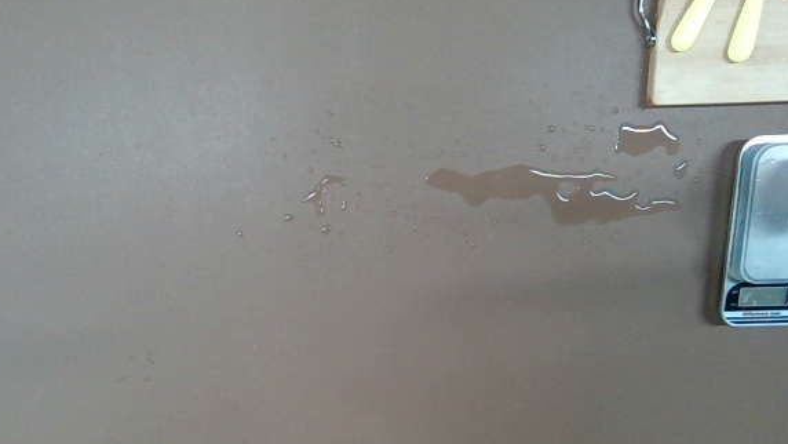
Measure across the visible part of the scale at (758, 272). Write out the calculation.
Real size ≈ 20.0 cm
Edge pixels: (756, 138), (756, 324)
Apparent size = 324 − 138 = 186 px
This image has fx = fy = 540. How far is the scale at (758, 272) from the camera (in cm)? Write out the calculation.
Depth = focal length × real size ÷ apparent size = 540 × 20.0 ÷ 186 = 58.1 cm
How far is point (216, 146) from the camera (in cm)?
57.6
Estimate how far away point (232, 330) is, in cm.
62.4
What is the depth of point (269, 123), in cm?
56.9
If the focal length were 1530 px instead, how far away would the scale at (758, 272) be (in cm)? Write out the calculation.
Depth = focal length × real size ÷ apparent size = 1530 × 20.0 ÷ 186 = 164.5 cm
